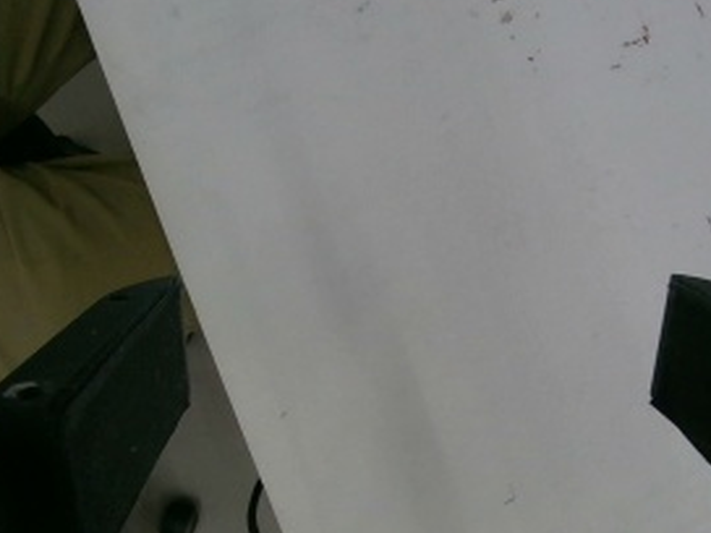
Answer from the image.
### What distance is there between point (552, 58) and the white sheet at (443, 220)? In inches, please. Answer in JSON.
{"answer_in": 3.7}

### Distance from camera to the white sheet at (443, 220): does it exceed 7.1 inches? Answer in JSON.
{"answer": true}

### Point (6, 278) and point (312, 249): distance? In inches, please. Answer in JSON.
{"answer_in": 8.6}

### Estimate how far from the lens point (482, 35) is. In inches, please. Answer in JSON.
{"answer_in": 10.4}

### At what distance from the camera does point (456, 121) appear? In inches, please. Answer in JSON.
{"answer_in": 10.3}

